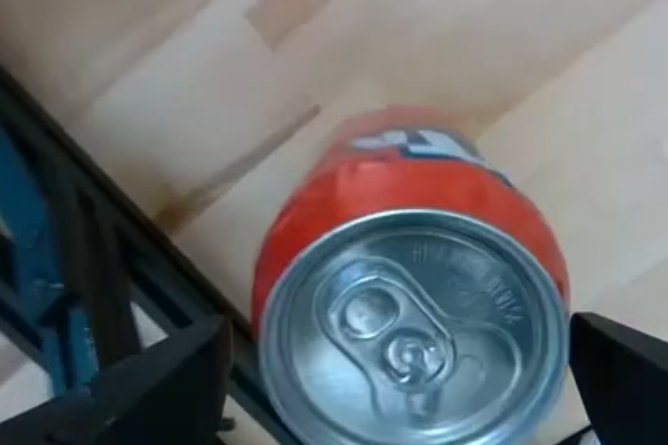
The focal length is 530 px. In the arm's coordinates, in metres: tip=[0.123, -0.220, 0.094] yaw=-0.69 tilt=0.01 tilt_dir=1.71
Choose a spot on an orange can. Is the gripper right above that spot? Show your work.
Orange can: at (405, 333)
Where the gripper would land: (406, 340)
Offset right in the picture: about -0.001 m
Offset up in the picture: about 0.011 m
Picture right, in the arm's axes = (cos(yaw), sin(yaw)) = (cos(-0.69), sin(-0.69)) = (0.771, -0.637)
Picture up, in the arm's axes = (-sin(yaw), cos(yaw)) = (0.637, 0.771)
Move = offset right * picture right + offset up * picture up = -0.001 * (0.771, -0.637) + 0.011 * (0.637, 0.771) = (0.006, 0.009) m
Goal = tip + move = (0.123, -0.220) + (0.006, 0.009) = (0.129, -0.211) m
Length of the move = sqrt(0.006^2 + 0.009^2) = 0.011 m
Lined up (within 0.02 m)? 0.011 < 0.02, so yes
